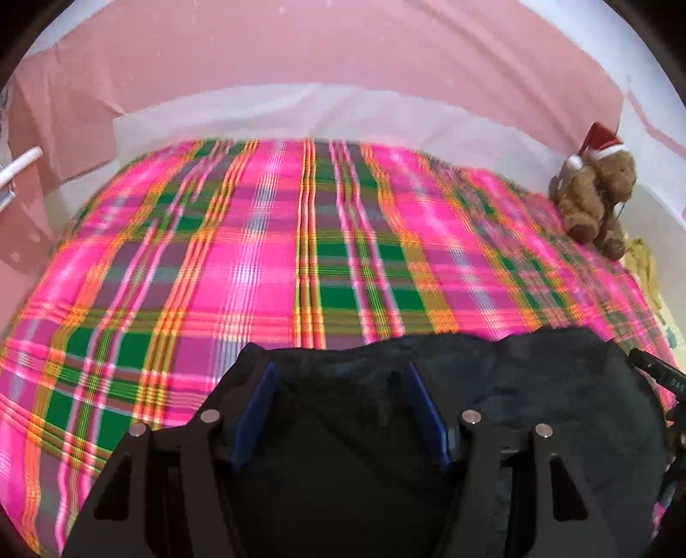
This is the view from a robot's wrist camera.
Where in the image can you see the pink-green plaid sheet?
=> [265, 266]
What's the as-the-crow-flies distance from the spot at [503, 272] to the spot at [213, 349]? Reply in plain English.
=> Best guess: 15.2 in.
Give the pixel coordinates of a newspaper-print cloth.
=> This photo doesn't show any newspaper-print cloth.
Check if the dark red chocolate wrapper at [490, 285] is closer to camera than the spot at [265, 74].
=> I'd need a view that shows the dark red chocolate wrapper, and this one doesn't.
From the camera's point of view, is the spot at [243, 274] or the spot at [148, 209] farther away? Reply in plain English.
=> The spot at [148, 209] is farther.
